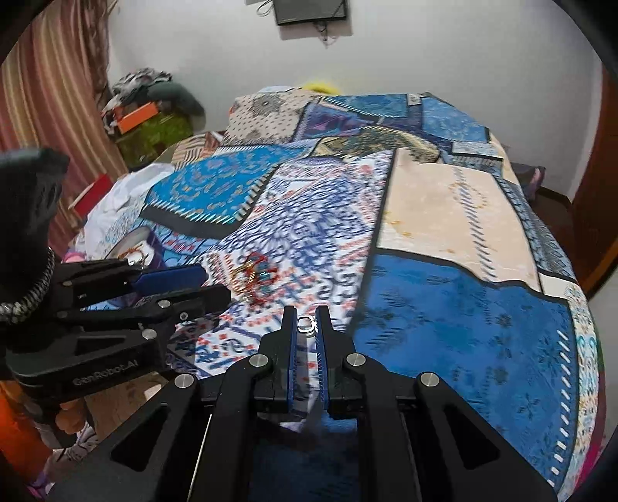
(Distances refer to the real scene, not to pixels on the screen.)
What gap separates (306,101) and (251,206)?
48.5cm

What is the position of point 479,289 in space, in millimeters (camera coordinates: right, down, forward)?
(130, 24, 136)

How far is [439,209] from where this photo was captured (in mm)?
217

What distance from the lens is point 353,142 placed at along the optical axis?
406 millimetres

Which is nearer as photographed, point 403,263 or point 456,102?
point 403,263

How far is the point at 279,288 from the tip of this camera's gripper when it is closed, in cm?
3.4

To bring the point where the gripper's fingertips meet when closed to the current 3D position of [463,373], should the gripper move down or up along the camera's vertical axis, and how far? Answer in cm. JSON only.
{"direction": "down", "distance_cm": 2.7}

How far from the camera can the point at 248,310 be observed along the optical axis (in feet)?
0.483

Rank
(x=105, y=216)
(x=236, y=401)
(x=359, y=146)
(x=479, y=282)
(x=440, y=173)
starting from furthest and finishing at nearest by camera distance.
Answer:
(x=105, y=216)
(x=359, y=146)
(x=440, y=173)
(x=479, y=282)
(x=236, y=401)

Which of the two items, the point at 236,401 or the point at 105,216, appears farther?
the point at 105,216

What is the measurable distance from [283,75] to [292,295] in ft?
4.990

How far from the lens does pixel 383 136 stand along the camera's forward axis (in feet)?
1.351

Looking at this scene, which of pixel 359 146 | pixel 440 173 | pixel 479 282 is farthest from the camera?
pixel 359 146

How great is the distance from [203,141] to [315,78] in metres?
0.783

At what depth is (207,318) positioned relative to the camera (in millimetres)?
145

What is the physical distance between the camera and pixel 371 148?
391mm

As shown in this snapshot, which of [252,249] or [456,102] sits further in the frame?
[456,102]

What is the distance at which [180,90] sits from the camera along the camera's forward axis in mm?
1175

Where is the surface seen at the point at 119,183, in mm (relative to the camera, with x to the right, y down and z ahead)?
(-745, -298, 738)

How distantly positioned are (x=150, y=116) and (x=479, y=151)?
169.3cm

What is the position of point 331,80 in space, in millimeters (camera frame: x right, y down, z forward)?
(181, -1040, 1127)

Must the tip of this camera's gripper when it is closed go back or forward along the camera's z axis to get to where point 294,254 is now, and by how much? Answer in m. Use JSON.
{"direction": "forward", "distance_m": 0.043}

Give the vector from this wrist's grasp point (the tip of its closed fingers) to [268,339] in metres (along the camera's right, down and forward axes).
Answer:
(-0.015, -0.001, -0.033)

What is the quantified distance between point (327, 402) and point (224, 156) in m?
0.434

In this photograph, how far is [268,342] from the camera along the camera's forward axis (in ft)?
0.309

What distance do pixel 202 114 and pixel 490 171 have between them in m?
1.831

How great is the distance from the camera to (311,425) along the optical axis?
0.078m
